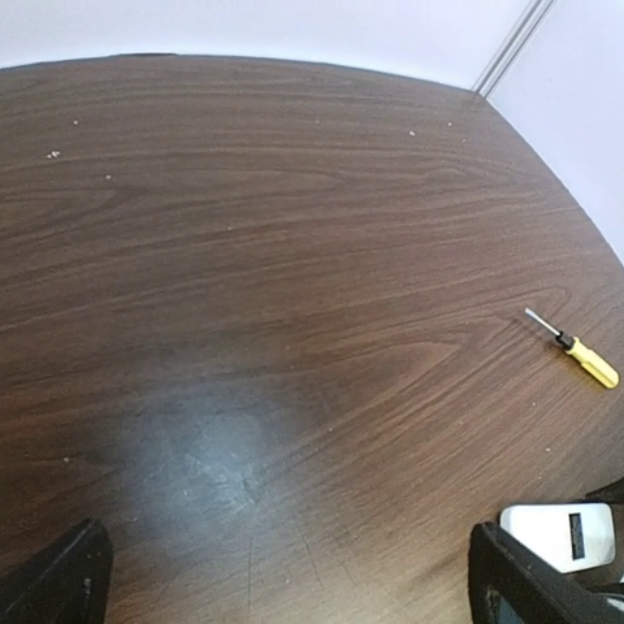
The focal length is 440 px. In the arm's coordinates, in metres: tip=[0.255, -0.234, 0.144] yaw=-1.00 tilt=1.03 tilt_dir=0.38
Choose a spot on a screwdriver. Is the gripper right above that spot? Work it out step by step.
Screwdriver: pixel (589, 358)
Spot straight below the gripper: (208, 564)
Offset right in the image ≈ 0.360 m
Offset up in the image ≈ 0.174 m
Image right, in the arm's axes = (cos(yaw), sin(yaw)) = (cos(-1.00), sin(-1.00)) = (0.540, -0.841)
Image up, in the arm's axes = (-sin(yaw), cos(yaw)) = (0.841, 0.540)
Move = offset right × image right + offset up × image up = 0.360 × (0.540, -0.841) + 0.174 × (0.841, 0.540) = (0.341, -0.209) m
New position = tip + move = (0.255, -0.234) + (0.341, -0.209) = (0.596, -0.443) m
Length of the move = √(0.341² + (-0.209)²) = 0.400 m
Lined up (within 0.02 m)? 0.400 ≥ 0.02, so no
